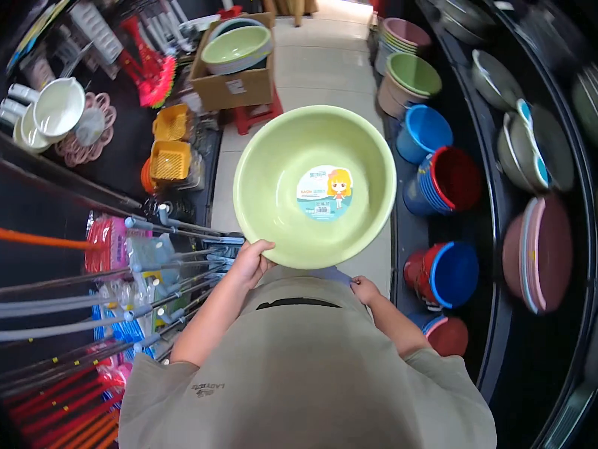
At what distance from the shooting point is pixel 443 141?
1.19 metres

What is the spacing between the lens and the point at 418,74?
1.19 m

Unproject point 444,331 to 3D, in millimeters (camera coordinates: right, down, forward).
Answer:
(758, 560, 935)

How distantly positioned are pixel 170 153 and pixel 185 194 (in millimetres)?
266

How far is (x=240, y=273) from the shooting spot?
428 mm

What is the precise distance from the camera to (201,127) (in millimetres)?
1283

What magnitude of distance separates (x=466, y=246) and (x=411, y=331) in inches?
33.20

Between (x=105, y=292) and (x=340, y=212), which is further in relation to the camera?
(x=105, y=292)

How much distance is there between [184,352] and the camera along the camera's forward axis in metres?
0.34

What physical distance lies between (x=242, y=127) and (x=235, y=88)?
511 mm

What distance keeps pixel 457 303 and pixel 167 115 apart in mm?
1888

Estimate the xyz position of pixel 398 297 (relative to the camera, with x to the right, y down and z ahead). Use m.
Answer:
(0.621, 0.455, 1.305)

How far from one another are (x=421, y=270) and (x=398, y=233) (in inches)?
16.30

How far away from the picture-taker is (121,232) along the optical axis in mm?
720

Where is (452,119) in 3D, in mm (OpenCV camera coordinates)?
(1009, -700, 1163)

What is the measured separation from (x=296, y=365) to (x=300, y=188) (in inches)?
16.82

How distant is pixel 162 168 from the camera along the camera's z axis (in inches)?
45.50

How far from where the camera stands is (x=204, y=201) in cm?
140.2

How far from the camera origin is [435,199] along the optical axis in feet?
3.29
